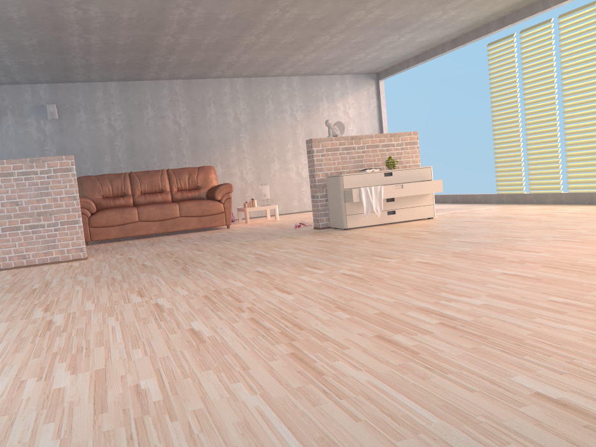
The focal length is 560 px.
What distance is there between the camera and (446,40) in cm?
851

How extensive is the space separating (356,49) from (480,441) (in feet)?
26.1

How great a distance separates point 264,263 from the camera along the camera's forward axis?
419 centimetres

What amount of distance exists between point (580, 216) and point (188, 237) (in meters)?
4.49

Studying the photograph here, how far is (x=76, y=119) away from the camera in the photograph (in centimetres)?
903

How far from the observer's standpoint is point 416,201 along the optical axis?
6474mm

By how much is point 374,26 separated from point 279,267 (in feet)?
14.9

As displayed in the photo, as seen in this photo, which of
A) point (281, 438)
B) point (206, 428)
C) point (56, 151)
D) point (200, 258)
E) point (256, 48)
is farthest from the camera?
point (56, 151)

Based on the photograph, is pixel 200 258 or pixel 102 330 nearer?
pixel 102 330

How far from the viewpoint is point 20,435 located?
147cm

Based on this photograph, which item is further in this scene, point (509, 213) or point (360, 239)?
point (509, 213)

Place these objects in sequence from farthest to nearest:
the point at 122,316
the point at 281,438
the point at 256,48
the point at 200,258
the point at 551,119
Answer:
the point at 256,48
the point at 551,119
the point at 200,258
the point at 122,316
the point at 281,438

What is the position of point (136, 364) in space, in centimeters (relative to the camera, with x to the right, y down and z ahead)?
(-57, 50, 199)

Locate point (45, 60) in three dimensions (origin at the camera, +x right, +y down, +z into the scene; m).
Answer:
(-3.30, -2.13, 7.42)

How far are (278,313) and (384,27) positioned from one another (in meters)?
5.83

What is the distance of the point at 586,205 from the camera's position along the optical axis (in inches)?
249

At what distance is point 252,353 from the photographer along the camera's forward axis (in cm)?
199

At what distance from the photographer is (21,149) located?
878cm

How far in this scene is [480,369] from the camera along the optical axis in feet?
5.30

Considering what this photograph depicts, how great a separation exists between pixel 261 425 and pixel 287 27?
6.29m

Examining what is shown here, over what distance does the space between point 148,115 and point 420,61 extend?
4.60m

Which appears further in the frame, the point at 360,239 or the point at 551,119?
the point at 551,119

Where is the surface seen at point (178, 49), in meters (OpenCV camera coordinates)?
(-1.58, -2.31, 7.52)
